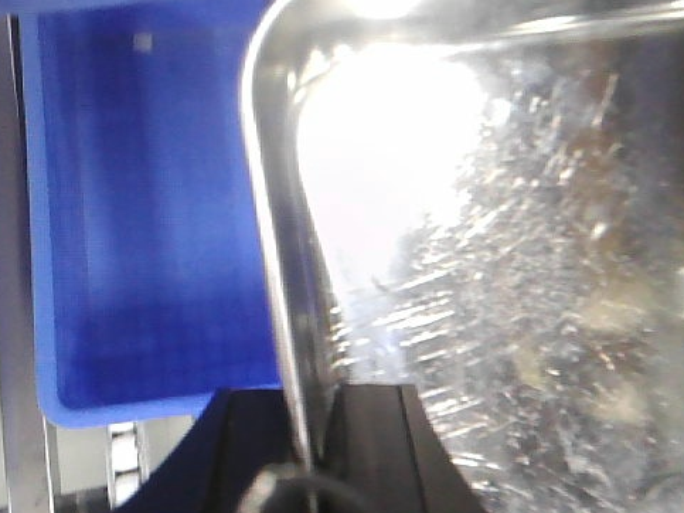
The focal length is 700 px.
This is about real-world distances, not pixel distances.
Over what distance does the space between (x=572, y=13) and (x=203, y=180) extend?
54.1 centimetres

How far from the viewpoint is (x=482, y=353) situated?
6.29 inches

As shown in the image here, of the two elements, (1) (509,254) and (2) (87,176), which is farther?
(2) (87,176)

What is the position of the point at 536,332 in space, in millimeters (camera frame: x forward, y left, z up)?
(164, -44, -17)

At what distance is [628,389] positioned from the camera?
0.170 metres

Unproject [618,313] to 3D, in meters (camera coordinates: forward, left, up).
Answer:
(0.171, -0.065, -0.013)

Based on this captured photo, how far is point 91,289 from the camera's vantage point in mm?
715

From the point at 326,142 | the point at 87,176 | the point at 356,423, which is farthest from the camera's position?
the point at 87,176

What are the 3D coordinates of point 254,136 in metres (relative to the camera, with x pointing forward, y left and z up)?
(0.153, 0.019, 0.026)

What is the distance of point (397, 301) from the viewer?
0.155 metres

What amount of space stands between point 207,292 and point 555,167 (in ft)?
1.687

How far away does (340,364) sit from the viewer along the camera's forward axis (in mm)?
149

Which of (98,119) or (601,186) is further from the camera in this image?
(98,119)

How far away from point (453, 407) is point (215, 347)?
47.5 centimetres

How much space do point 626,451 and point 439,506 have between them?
102 mm

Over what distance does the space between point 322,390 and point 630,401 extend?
3.31 inches

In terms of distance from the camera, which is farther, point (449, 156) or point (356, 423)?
point (449, 156)

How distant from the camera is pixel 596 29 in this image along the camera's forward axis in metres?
0.176

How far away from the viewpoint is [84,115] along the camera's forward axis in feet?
2.298

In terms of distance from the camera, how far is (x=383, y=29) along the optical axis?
0.157 meters

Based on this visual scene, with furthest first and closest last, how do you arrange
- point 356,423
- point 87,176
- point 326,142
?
point 87,176 > point 326,142 > point 356,423

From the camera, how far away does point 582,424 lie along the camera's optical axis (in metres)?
0.165

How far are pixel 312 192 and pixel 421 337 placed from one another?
0.040 metres
